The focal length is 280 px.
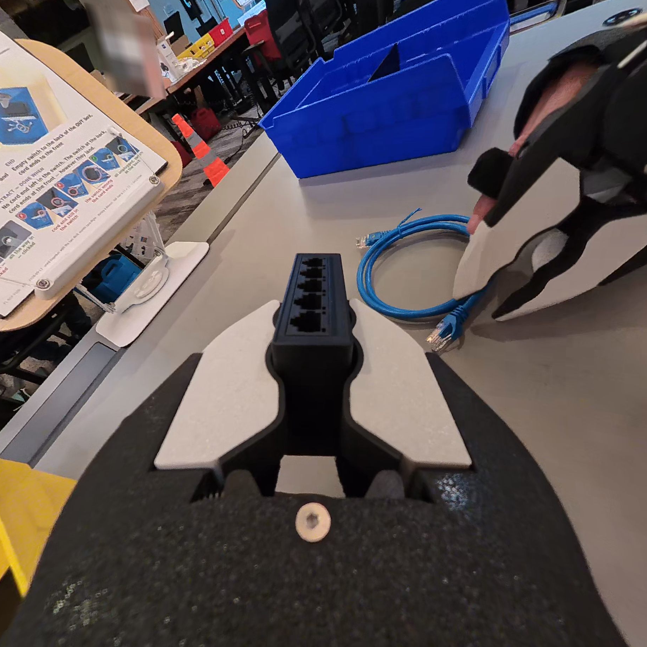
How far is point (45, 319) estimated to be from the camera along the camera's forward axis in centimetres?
141.9

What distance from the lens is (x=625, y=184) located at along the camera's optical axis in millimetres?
152

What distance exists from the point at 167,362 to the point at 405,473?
0.374m

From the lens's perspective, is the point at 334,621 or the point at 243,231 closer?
the point at 334,621

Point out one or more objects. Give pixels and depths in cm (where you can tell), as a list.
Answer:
- black switch (315, 308)
- worktop (528, 389): 18.1 cm

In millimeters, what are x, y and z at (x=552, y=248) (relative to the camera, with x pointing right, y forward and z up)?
(160, 202, 53)

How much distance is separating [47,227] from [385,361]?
450 mm

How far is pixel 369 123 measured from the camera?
363 mm

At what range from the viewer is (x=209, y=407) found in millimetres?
74

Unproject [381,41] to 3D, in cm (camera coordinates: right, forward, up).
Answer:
(9.1, 45.1, 44.4)

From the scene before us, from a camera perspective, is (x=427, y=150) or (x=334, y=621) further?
(x=427, y=150)

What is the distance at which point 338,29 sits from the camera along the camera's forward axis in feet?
11.495

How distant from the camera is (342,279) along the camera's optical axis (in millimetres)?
118

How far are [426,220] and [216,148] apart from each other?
434.1 cm

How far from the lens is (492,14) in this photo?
37.8 centimetres

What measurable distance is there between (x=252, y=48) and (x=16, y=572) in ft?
10.444

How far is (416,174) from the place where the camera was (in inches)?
14.31

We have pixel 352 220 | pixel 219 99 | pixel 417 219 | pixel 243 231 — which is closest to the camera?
pixel 417 219
